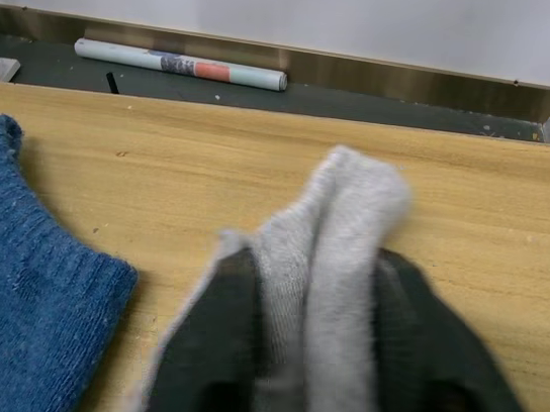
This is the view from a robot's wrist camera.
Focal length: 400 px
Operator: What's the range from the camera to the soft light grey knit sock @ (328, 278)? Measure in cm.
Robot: approx. 8.8cm
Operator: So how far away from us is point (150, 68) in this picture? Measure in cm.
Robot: approx. 99.6cm
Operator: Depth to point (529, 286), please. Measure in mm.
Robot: approx. 113mm
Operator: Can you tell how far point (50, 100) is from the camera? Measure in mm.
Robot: approx. 163mm
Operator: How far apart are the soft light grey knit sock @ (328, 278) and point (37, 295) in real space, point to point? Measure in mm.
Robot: approx. 80mm
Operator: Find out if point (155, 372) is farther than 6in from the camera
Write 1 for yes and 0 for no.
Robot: 0
